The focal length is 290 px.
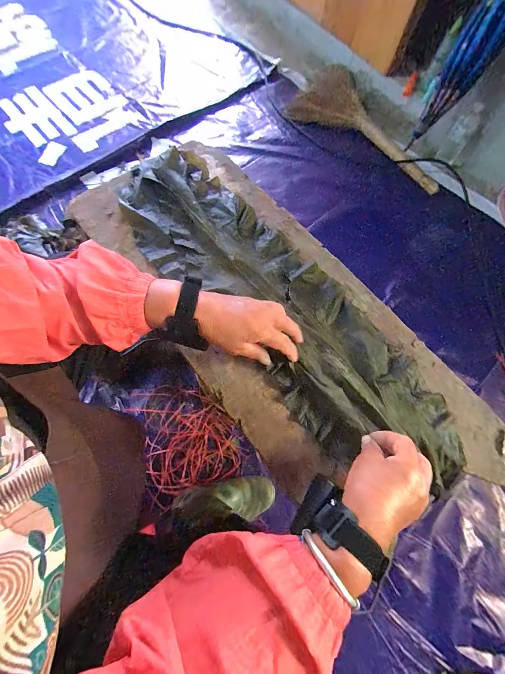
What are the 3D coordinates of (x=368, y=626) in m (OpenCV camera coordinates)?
(0.263, 0.654, 0.646)

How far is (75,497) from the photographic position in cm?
65.9

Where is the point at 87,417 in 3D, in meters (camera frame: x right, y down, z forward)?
(-0.418, 0.204, 0.726)

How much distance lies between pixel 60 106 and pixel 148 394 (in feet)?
4.239

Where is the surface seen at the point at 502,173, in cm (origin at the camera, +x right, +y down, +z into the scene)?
(93.0, -60.6, 106.2)

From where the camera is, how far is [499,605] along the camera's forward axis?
25.50 inches

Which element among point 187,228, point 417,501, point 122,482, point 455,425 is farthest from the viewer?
point 122,482

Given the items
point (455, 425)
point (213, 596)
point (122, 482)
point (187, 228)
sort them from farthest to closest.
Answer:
point (122, 482), point (187, 228), point (455, 425), point (213, 596)

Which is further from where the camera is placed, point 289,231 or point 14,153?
point 14,153

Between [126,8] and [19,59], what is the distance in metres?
0.549

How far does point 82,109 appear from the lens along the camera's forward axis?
119.2 cm

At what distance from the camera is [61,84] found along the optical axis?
115.9 centimetres

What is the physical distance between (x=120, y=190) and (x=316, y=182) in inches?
31.87

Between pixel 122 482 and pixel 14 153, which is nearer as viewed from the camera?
pixel 122 482

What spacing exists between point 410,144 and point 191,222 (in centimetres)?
108.0

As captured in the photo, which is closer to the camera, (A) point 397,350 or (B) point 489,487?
(A) point 397,350

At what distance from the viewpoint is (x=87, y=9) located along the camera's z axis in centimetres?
136.7

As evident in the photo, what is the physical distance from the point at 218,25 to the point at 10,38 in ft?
3.104

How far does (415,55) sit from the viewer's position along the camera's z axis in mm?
1043

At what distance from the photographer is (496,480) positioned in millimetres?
386

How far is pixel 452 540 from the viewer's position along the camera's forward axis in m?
0.686

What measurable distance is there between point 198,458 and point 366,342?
0.508m

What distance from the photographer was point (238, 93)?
3.866 feet
